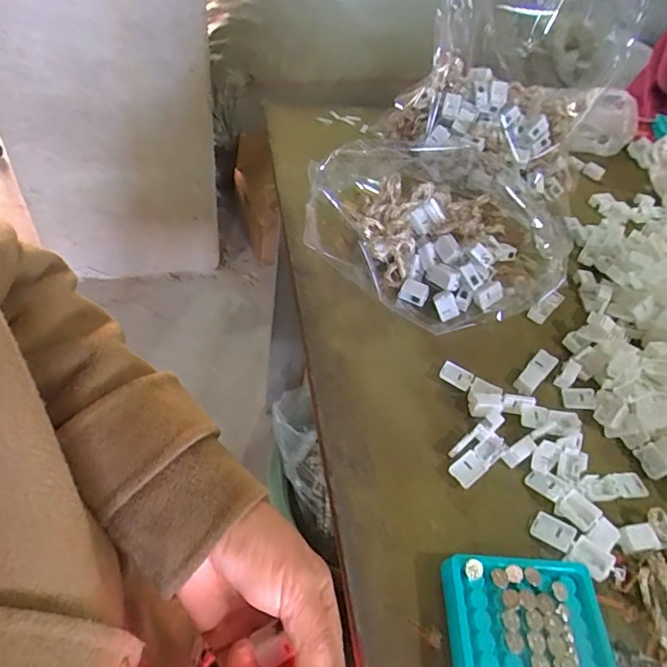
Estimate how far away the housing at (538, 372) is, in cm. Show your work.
Edges: (550, 354), (518, 392)
True size ≈ 4.6 cm
Apparent size = √((550 − 518)² + (392 − 354)²) = 50 px
Focal length ≈ 500 px
Distance from the camera = focal length × true size ÷ apparent size = 500 × 4.6 ÷ 50 = 46.0 cm
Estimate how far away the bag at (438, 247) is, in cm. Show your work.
Edges: (304, 239), (572, 239)
True size ≈ 27.0 cm
Apparent size = 572 − 304 = 268 px
Distance from the camera = focal length × true size ÷ apparent size = 500 × 27.0 ÷ 268 = 50.4 cm
